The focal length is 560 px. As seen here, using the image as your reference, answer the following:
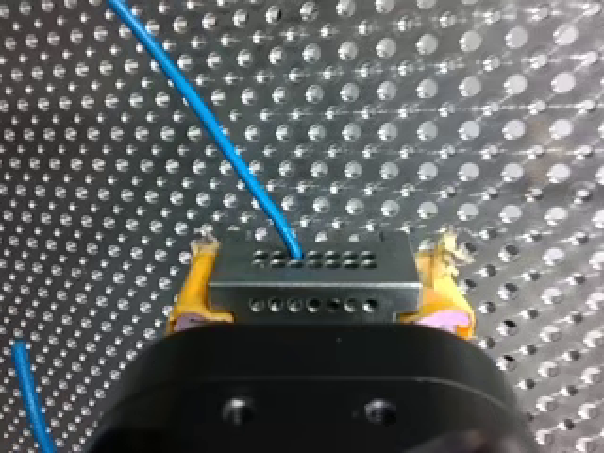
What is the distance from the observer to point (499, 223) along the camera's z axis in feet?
0.91

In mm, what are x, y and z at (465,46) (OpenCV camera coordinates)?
(75, -83, 261)

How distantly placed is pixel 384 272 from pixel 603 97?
18.1 cm

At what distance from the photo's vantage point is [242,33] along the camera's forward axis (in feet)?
1.01

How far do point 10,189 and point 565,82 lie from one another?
37.8cm

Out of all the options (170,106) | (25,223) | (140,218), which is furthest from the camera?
(25,223)

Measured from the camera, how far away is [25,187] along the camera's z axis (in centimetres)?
41.8

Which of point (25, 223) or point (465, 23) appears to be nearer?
point (465, 23)

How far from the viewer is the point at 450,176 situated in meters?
0.28

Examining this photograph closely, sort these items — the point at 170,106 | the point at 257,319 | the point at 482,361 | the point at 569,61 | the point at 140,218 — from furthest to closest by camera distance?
the point at 140,218, the point at 170,106, the point at 569,61, the point at 257,319, the point at 482,361

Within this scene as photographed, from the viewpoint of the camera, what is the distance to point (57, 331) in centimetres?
44.9

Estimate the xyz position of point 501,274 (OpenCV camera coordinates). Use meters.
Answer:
(0.100, 0.024, 0.283)

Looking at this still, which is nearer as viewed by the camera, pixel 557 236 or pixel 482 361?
pixel 482 361

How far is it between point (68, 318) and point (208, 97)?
0.22 m

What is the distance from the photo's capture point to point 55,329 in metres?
0.45

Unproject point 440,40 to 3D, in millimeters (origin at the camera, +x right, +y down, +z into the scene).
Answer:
(65, -87, 266)

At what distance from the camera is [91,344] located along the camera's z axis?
0.44 m

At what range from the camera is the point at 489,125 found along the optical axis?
266 mm

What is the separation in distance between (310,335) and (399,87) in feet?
0.71

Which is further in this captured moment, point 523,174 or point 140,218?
point 140,218

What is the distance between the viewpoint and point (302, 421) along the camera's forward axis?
71 millimetres

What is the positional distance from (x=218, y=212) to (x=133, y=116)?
8.1cm

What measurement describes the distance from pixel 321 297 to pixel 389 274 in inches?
0.59
